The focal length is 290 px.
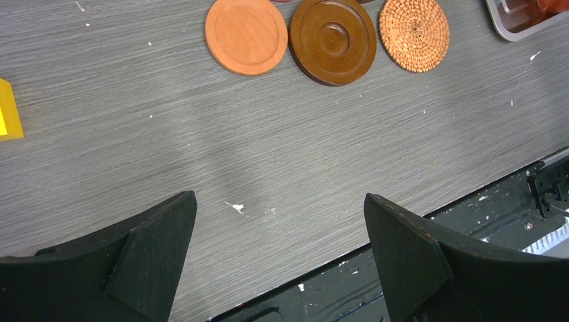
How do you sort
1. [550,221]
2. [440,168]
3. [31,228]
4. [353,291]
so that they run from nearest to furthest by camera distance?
[31,228] → [353,291] → [440,168] → [550,221]

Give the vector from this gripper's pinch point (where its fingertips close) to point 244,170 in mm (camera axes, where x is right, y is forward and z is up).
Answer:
(-40, 164, 9)

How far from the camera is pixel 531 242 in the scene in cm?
42.9

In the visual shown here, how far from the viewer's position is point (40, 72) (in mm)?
262

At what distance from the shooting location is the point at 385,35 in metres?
0.359

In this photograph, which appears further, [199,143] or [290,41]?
[290,41]

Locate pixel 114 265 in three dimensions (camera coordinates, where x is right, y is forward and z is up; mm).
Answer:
(-46, 77, -28)

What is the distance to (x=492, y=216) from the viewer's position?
0.411 m

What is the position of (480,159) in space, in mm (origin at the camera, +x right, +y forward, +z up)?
(279, 408, 2)

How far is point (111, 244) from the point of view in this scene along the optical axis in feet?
0.258

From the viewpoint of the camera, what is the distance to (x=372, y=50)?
347mm

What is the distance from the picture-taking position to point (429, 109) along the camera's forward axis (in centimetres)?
38.3

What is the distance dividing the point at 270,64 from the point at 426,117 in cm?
21.9

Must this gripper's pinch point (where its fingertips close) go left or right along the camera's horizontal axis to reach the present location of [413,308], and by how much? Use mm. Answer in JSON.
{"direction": "right", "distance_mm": 45}

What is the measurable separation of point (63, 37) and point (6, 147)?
112 mm

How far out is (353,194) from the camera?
1.149ft

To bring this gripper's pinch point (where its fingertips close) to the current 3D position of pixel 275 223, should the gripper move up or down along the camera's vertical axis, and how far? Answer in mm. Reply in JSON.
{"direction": "down", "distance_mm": 51}

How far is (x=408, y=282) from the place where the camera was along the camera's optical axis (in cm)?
9.7

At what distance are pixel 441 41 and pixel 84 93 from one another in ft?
1.403

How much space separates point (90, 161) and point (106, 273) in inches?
9.59

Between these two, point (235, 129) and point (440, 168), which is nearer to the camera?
point (235, 129)

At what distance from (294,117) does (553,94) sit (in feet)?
1.419

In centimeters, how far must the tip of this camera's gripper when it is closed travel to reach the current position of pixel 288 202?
18.0

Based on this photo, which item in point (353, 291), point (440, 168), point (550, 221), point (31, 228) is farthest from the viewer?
point (550, 221)

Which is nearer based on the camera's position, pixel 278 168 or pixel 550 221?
pixel 278 168

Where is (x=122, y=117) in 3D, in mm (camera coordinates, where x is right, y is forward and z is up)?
(-158, 280, 43)

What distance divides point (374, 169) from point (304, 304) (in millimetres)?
180
